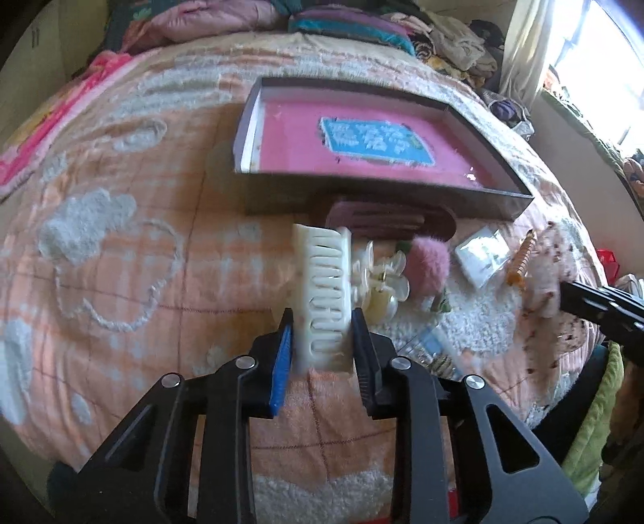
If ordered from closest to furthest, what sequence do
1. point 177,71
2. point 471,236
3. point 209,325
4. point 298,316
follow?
point 298,316, point 209,325, point 471,236, point 177,71

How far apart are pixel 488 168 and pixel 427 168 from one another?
0.370 feet

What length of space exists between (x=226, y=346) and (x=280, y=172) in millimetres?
108

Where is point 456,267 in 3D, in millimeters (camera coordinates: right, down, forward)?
(112, 9, 183)

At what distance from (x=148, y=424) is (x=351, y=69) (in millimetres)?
636

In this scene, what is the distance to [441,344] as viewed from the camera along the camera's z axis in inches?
5.36

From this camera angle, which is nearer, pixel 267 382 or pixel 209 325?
pixel 267 382

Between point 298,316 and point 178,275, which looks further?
point 178,275

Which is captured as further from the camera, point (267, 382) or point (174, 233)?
point (174, 233)

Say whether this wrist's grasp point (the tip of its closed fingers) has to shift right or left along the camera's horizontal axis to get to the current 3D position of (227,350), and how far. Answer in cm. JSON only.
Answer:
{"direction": "left", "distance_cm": 5.3}

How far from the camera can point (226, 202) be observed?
17.7 centimetres

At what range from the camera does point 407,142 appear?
0.259 m

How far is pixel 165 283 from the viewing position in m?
0.136

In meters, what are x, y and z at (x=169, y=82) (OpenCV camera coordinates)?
(-0.288, -0.331, 0.319)

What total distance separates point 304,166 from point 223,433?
204 mm

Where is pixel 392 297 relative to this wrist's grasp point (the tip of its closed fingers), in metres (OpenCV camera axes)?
(0.042, -0.011, 0.011)

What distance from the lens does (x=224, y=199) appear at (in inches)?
7.03

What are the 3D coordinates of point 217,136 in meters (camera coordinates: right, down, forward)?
(-0.109, -0.126, 0.223)

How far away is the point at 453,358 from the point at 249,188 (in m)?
0.180

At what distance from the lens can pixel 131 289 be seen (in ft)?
0.422

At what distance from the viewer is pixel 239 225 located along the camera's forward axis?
6.61 inches

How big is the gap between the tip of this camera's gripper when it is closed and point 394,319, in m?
0.054

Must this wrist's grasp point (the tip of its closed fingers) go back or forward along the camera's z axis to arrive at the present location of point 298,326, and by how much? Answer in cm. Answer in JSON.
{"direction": "back", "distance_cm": 2.2}

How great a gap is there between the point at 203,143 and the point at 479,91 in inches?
70.07

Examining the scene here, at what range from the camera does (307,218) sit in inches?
7.03

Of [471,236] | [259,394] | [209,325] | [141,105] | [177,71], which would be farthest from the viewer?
[177,71]

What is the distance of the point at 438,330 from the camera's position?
15.4 centimetres
